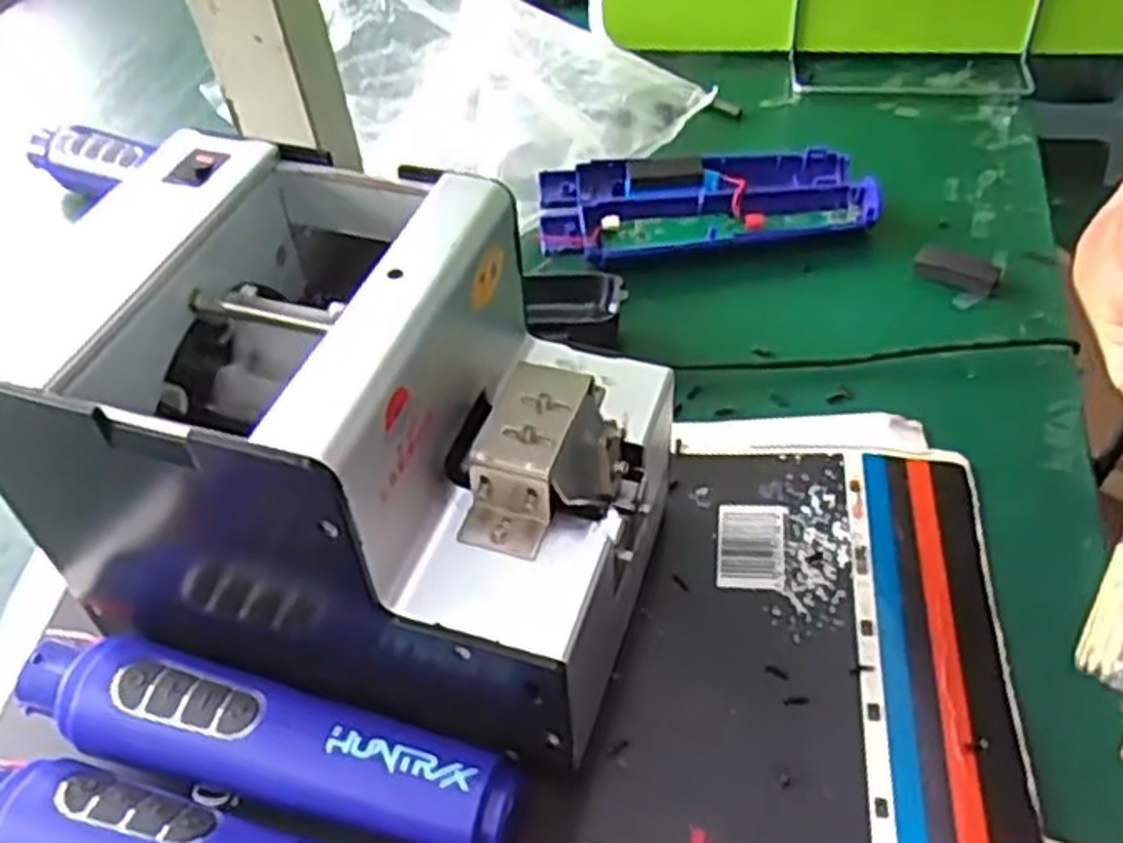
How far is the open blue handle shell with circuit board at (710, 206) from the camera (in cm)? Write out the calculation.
Edge pixels: (538, 217), (881, 197)
Actual span ≈ 18.6 cm
Apparent span = √((881 - 538)² + (217 - 197)²) = 344 px
Focal length ≈ 980 px
Depth = focal length × actual span / apparent span = 980 × 18.6 / 344 = 53.0 cm
